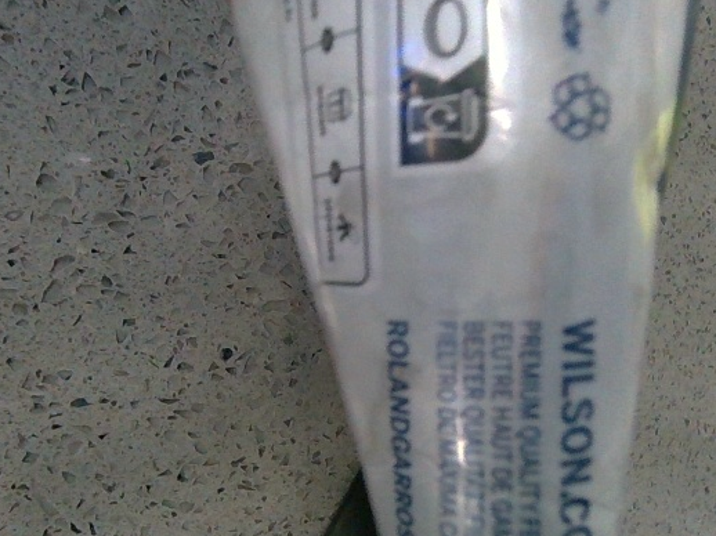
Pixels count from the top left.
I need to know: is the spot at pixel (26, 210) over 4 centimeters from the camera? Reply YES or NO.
YES.
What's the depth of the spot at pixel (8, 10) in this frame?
10.0 centimeters.
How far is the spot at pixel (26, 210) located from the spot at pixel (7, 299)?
1.7 centimeters.
